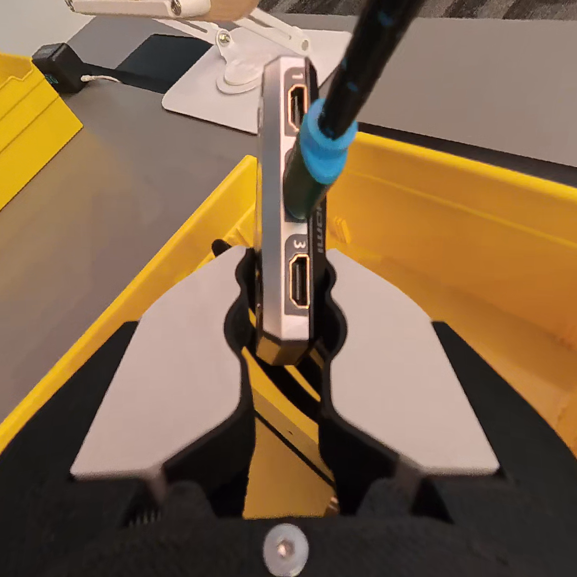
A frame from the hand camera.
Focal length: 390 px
Prompt: Quick check: how far is the silver switch at 282,263 from the white stand at 190,5?
Response: 28.2 cm

Prompt: For this image, determine the depth of the silver switch at 282,263.
Response: 11.0 cm

Prompt: Estimate the camera's range to the white stand at 190,5.
Response: 28.9 cm

Prompt: Can you tell how far the surface at 274,433 is from the camera?
Response: 24.8 cm

Prompt: distance camera the surface at 549,165
Response: 27.3 cm

